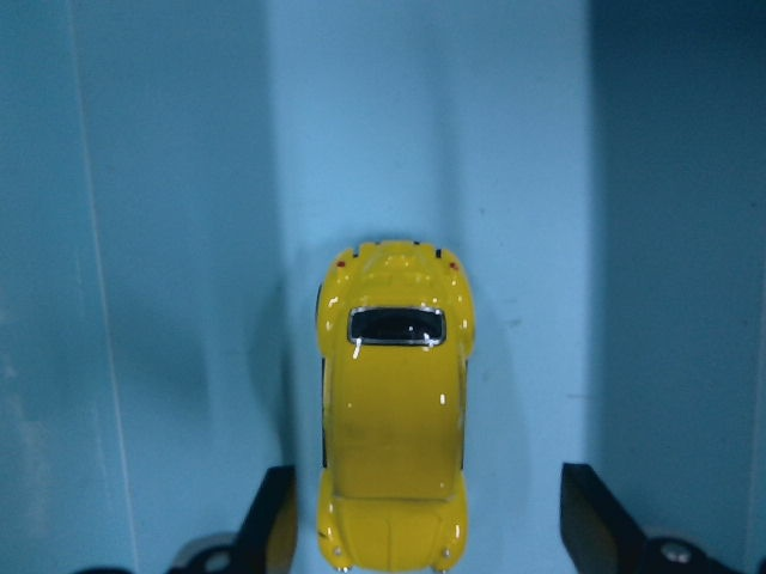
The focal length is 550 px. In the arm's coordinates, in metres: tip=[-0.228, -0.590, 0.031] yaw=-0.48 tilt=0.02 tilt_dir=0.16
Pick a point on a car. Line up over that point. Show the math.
Car: at (395, 301)
Where the gripper would land: (427, 491)
Error right in the image ≈ -0.009 m
Error up in the image ≈ 0.056 m
Image right, in the arm's axes = (cos(yaw), sin(yaw)) = (cos(-0.48), sin(-0.48)) = (0.887, -0.462)
Image up, in the arm's axes = (-sin(yaw), cos(yaw)) = (0.462, 0.887)
Move = error right * image right + error up * image up = -0.009 * (0.887, -0.462) + 0.056 * (0.462, 0.887) = (0.018, 0.054) m
Target = tip + move = (-0.228, -0.590) + (0.018, 0.054) = (-0.210, -0.536) m
Length of the move = sqrt(0.018^2 + 0.054^2) = 0.057 m
Lined up already (within 0.02 m)? 0.057 >= 0.02, so no
